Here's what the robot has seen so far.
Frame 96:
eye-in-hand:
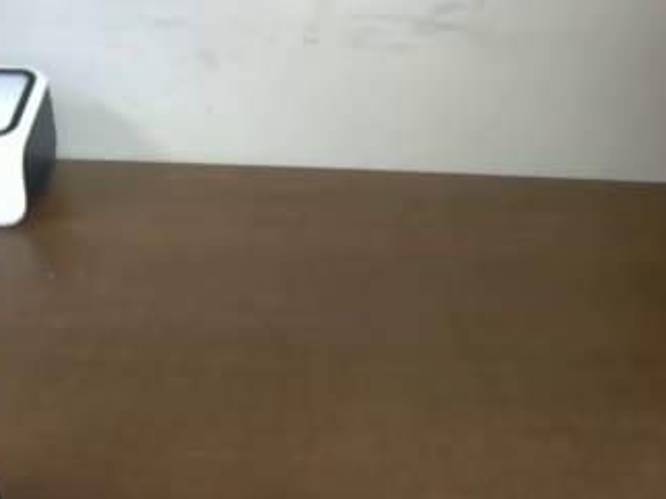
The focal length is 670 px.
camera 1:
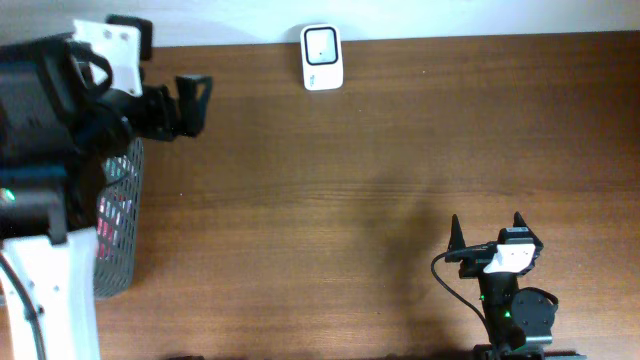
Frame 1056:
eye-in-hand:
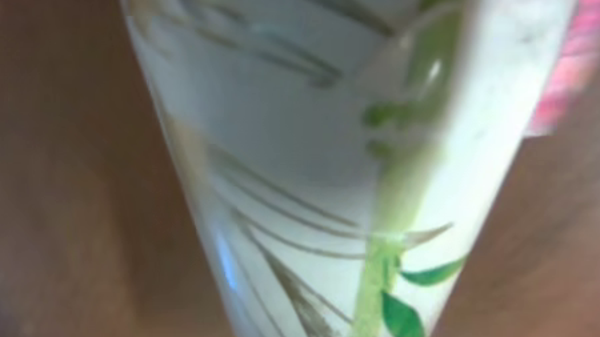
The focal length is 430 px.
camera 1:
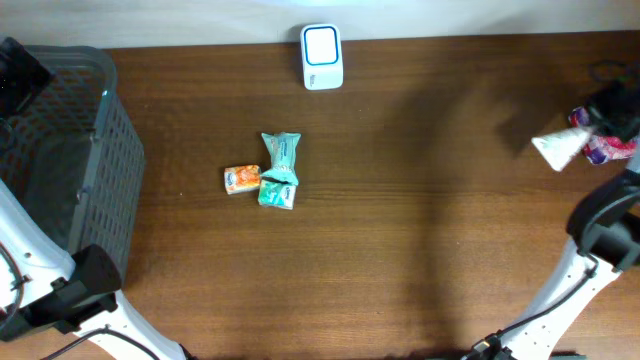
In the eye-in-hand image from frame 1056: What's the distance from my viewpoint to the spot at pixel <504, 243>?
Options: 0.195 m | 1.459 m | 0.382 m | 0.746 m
0.195 m
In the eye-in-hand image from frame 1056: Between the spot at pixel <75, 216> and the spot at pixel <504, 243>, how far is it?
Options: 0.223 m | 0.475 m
0.223 m
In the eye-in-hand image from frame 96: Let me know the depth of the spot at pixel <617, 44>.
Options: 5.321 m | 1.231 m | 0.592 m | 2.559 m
0.592 m
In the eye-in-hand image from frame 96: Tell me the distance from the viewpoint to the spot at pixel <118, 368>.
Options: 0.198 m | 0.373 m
0.373 m
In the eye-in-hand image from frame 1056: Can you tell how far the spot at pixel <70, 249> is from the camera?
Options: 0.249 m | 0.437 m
0.249 m
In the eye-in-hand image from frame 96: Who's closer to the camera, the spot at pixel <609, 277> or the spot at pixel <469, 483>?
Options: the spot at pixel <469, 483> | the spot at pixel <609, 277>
the spot at pixel <469, 483>
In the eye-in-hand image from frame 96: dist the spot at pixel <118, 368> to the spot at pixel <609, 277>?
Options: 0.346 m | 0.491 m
0.346 m
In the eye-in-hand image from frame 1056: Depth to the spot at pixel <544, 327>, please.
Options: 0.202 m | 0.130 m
0.202 m
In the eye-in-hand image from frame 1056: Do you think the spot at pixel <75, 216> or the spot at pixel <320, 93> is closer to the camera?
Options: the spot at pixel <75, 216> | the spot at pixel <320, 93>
the spot at pixel <320, 93>
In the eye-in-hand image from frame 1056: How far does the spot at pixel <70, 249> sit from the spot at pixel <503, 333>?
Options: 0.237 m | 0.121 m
0.237 m
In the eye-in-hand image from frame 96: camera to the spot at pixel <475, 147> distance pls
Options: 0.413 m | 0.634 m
0.634 m
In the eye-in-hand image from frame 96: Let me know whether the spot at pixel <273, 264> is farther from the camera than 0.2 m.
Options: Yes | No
Yes
